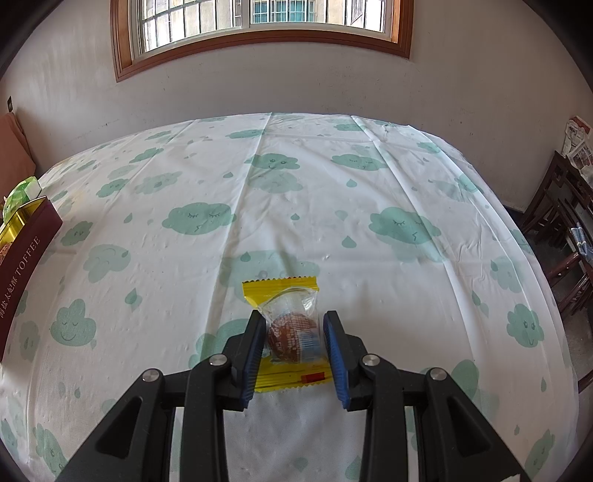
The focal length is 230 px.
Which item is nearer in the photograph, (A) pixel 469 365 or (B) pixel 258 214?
(A) pixel 469 365

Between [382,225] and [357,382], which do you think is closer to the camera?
[357,382]

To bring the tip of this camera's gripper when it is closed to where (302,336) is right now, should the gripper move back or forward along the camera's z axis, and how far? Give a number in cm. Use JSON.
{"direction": "back", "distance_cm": 2.8}

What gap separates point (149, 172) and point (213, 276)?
222 mm

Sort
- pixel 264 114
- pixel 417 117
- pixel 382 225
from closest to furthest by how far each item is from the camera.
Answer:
pixel 382 225
pixel 264 114
pixel 417 117

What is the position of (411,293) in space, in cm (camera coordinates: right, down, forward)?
(8.3, 2.6, 14.1)

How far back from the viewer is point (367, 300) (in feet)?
0.454

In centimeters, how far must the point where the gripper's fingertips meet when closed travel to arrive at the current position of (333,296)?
3.0

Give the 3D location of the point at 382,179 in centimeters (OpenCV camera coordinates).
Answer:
(10.4, -8.8, 23.6)

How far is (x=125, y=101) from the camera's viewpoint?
2.670ft

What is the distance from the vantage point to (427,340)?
11.8 centimetres

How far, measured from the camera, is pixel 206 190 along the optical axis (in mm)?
219

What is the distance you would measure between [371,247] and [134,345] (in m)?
0.183

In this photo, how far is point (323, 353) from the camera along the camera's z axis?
0.332ft

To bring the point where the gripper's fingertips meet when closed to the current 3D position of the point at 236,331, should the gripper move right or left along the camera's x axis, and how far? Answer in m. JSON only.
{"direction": "left", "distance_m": 0.033}

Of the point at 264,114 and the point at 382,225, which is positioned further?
the point at 264,114

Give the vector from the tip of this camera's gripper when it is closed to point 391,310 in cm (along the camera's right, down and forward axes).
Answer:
(6.3, -0.2, 0.5)

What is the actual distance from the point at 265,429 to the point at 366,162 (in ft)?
0.959

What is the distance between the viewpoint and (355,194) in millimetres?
212

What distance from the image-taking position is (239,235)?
0.574 ft

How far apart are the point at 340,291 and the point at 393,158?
0.236m

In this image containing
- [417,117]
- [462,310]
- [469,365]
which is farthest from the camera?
[417,117]

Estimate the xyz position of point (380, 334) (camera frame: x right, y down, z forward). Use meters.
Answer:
(0.053, 0.047, 0.124)

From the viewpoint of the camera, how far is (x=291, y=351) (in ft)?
0.324

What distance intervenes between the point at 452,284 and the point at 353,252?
0.086m

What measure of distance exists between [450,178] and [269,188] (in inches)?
10.24

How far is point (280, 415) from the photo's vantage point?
0.312ft
